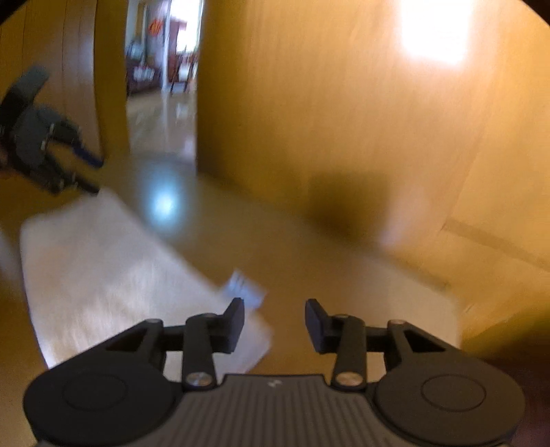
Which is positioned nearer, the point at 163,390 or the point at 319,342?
the point at 163,390

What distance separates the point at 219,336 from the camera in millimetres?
91

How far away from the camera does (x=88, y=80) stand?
0.790 m

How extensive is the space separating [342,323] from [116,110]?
1585 mm

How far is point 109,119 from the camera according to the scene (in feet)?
3.532

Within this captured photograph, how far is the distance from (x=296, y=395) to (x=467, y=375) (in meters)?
0.046

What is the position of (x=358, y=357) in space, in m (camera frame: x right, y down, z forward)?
(0.024, 0.032, 0.067)

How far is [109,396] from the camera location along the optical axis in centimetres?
4.1

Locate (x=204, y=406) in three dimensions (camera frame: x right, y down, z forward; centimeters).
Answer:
(-1.5, 3.4, 4.5)

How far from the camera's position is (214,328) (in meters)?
0.095

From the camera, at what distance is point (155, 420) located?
38mm

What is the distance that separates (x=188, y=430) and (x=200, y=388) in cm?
1.5

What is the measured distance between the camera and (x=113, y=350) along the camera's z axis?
2.58 inches

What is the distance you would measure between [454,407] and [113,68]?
1614mm

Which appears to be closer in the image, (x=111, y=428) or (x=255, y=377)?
(x=111, y=428)

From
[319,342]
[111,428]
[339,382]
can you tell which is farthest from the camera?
[319,342]

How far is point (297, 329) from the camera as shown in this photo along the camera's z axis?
24.0cm

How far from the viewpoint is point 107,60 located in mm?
855

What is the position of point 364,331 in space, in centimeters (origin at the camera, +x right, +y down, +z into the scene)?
(3.2, 3.1, 8.6)

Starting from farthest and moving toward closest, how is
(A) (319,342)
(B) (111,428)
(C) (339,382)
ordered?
1. (A) (319,342)
2. (C) (339,382)
3. (B) (111,428)

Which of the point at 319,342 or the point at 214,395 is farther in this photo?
the point at 319,342

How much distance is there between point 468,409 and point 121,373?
0.270ft

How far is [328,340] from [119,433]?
80 millimetres
